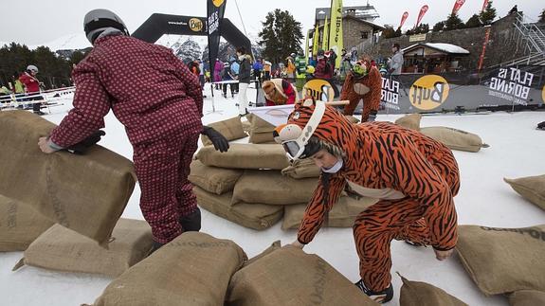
The black glove at [86, 143] — depth?
Around 1.71 meters.
The burlap sack at [88, 251] — depth?
Around 1.96 meters.
The stack of burlap sacks at [261, 181] — depth?
Around 2.46 meters.
The person in red plaid jacket at [143, 117] — depth?
Around 1.63 meters.
